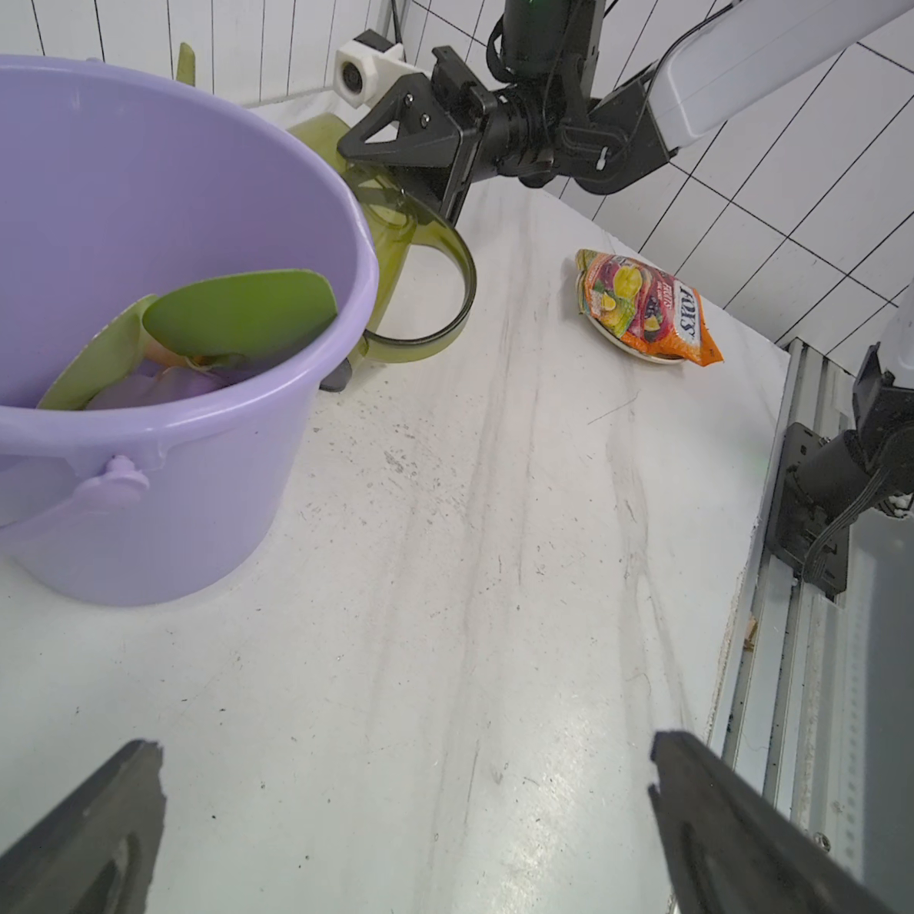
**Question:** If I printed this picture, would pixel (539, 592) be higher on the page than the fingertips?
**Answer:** yes

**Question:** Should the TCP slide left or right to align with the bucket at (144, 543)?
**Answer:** left

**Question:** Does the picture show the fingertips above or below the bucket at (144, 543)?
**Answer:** below

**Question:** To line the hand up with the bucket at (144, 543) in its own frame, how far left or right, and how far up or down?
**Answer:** left 10.0 cm and down 3.6 cm

